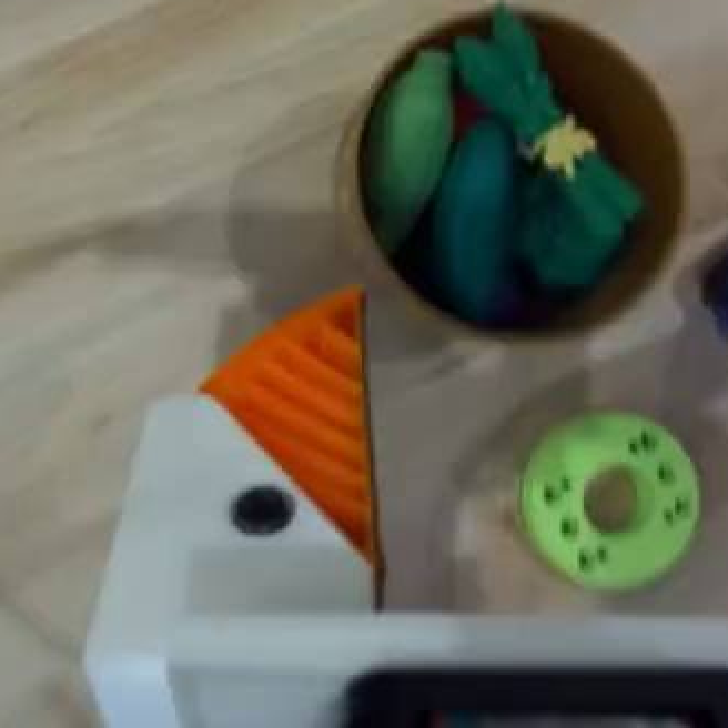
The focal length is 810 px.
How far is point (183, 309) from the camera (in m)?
0.41
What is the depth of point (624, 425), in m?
0.43
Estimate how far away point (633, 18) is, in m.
0.47
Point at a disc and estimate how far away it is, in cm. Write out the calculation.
Location: (609, 498)
Endpoints: (522, 502), (700, 502)
Size in pixels = 700 - 522 = 178 px
Real size ≈ 9.4 cm
Depth = focal length · real size / size in pixels = 810 · 9.4 / 178 = 42.8 cm
